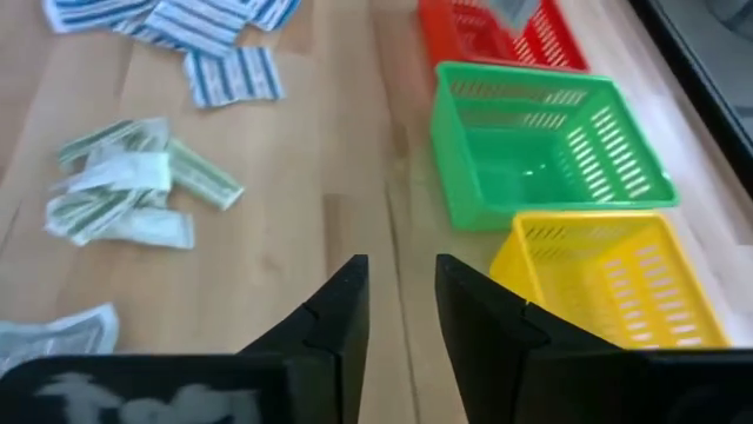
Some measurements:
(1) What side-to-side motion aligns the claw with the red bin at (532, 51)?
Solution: right 0.133 m
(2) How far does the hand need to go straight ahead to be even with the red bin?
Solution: about 0.282 m
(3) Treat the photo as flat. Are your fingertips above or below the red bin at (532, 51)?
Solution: below
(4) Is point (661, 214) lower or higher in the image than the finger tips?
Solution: higher
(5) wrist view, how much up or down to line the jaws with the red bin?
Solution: up 0.068 m
